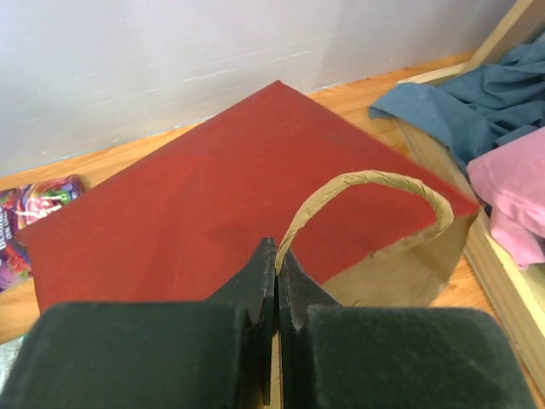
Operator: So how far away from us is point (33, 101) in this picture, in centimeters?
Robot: About 35.4 centimeters.
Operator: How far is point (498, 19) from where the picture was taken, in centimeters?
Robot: About 51.2 centimeters.
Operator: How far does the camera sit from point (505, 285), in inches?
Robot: About 15.1 inches.
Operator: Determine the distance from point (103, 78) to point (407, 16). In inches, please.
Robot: About 15.3 inches.
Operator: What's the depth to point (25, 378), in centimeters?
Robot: About 3.0 centimeters.
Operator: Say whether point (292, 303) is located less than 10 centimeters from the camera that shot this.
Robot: Yes.
